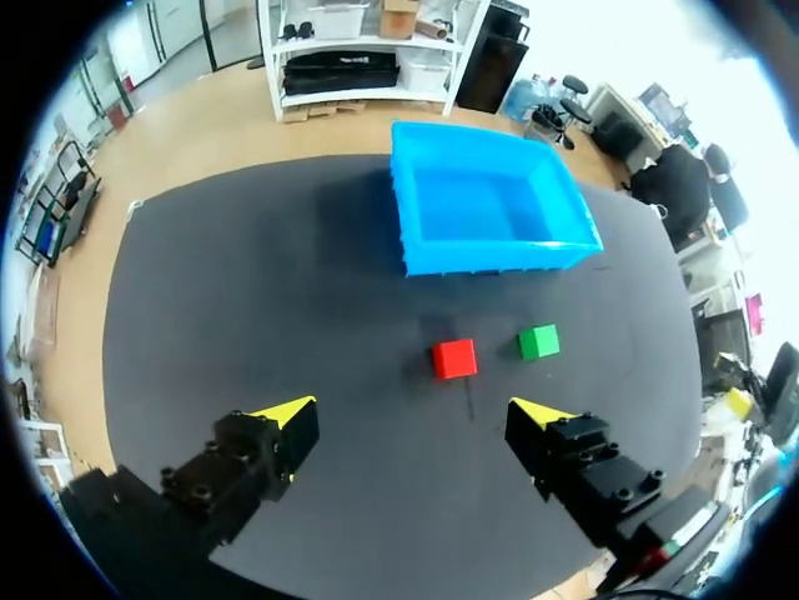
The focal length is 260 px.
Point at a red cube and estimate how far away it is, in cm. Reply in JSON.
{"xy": [452, 358], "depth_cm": 21.9}
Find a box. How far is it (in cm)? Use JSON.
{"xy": [487, 213], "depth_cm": 30.0}
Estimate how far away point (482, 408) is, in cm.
23.7
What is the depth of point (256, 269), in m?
0.240
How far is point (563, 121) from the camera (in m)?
1.405
